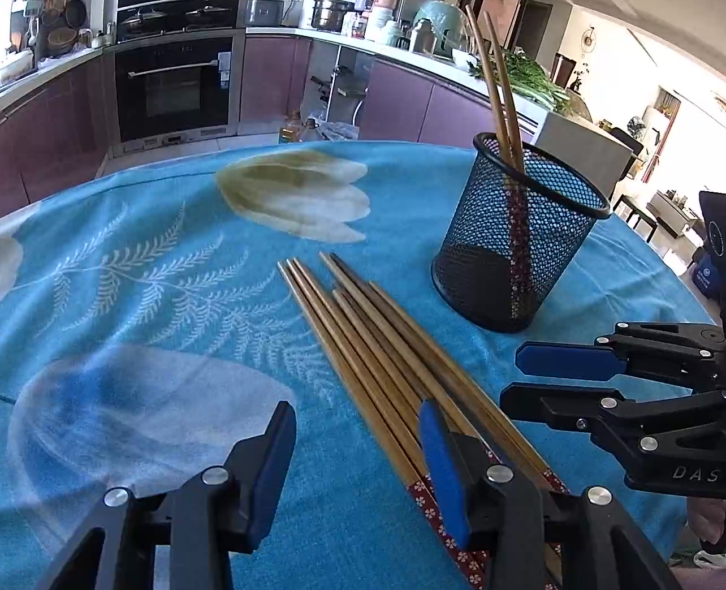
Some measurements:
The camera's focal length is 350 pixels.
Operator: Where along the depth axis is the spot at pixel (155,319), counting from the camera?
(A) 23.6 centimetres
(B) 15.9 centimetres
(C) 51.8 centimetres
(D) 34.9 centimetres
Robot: B
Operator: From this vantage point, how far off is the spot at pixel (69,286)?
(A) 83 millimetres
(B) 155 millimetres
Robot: B
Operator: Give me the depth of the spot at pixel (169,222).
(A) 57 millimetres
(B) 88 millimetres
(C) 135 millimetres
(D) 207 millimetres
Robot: D
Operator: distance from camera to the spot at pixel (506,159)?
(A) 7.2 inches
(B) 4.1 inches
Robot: A
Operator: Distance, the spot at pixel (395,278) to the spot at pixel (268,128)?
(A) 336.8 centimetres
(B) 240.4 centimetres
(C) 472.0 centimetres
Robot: B
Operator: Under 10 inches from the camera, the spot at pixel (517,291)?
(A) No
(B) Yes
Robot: B
